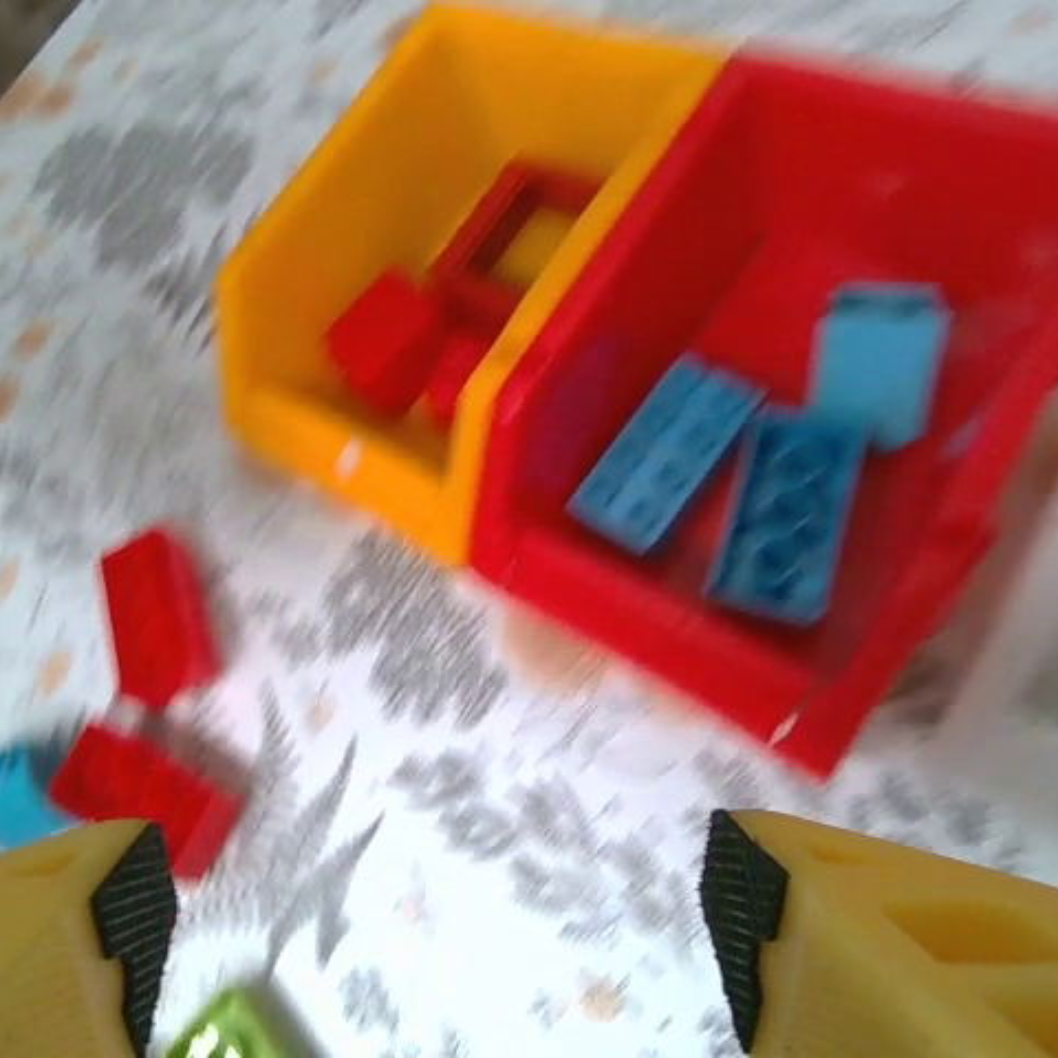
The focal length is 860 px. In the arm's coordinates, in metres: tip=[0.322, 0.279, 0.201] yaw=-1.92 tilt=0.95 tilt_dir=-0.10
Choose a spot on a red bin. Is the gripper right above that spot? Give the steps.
Red bin: at (664, 607)
Where the gripper would land: (639, 919)
Offset right in the picture ≈ 0.022 m
Offset up in the picture ≈ 0.077 m
Picture right, in the arm's axes = (cos(yaw), sin(yaw)) = (cos(-1.92), sin(-1.92)) = (-0.342, -0.940)
Picture up, in the arm's axes = (-sin(yaw), cos(yaw)) = (0.940, -0.342)
Move = offset right × picture right + offset up × picture up = 0.022 × (-0.342, -0.940) + 0.077 × (0.940, -0.342) = (0.065, -0.047) m
Target = tip + move = (0.322, 0.279) + (0.065, -0.047) = (0.387, 0.232) m
Length of the move = √(0.065² + (-0.047)²) = 0.080 m
Lined up (within 0.02 m)? 0.080 ≥ 0.02, so no
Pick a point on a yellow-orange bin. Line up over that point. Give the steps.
Yellow-orange bin: at (314, 422)
Where the gripper would land: (639, 919)
Offset right in the picture ≈ -0.087 m
Offset up in the picture ≈ 0.161 m
Picture right, in the arm's axes = (cos(yaw), sin(yaw)) = (cos(-1.92), sin(-1.92)) = (-0.342, -0.940)
Picture up, in the arm's axes = (-sin(yaw), cos(yaw)) = (0.940, -0.342)
Move = offset right × picture right + offset up × picture up = -0.087 × (-0.342, -0.940) + 0.161 × (0.940, -0.342) = (0.181, 0.027) m
Target = tip + move = (0.322, 0.279) + (0.181, 0.027) = (0.503, 0.306) m
Length of the move = √(0.181² + 0.027²) = 0.183 m
Lined up to begin with (within 0.02 m)? 0.183 ≥ 0.02, so no
